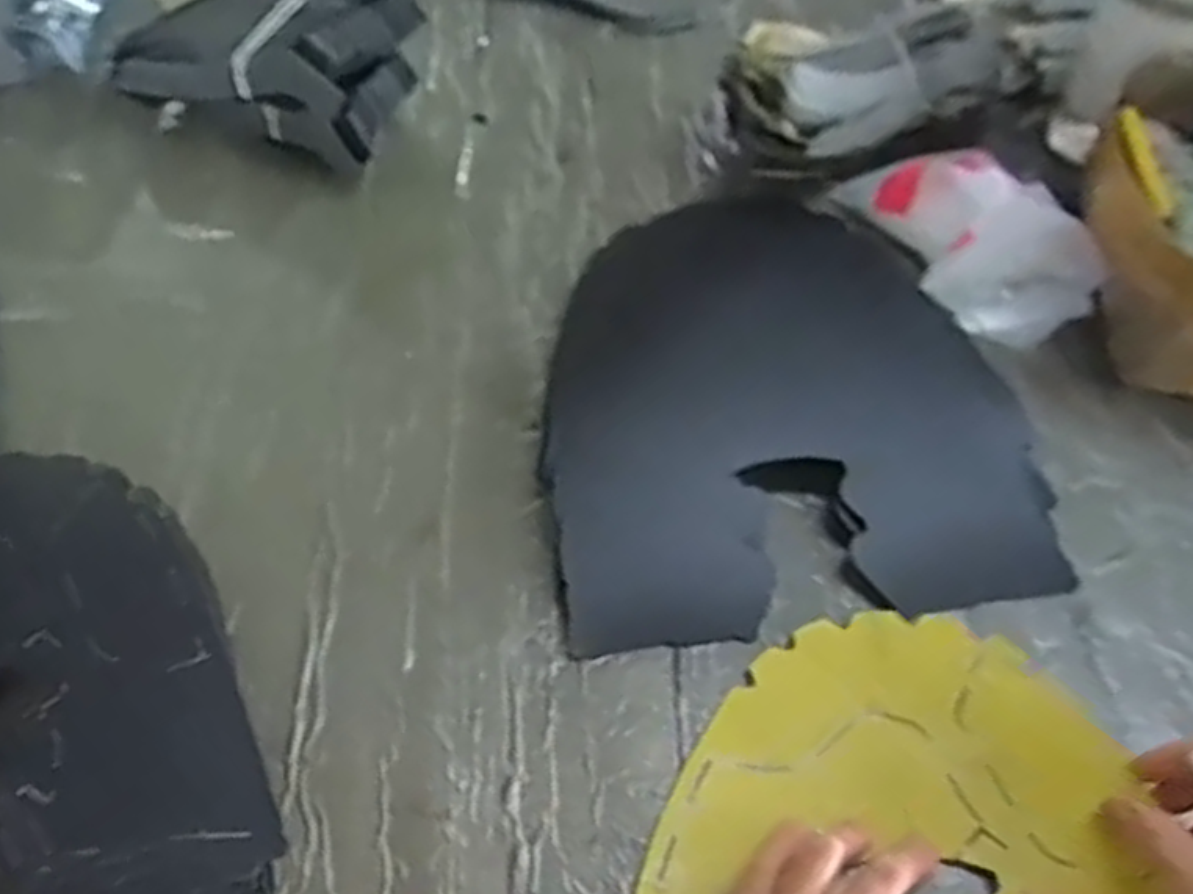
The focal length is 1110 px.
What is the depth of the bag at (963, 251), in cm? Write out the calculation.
Opposite edges: (895, 163), (1079, 318)
Real span: about 14.7 cm
Apparent span = sqrt((1079 - 895)^2 + (318 - 163)^2) = 241 px
Distance from the camera = focal length * real span / apparent span = 1110 * 14.7 / 241 = 67.7 cm
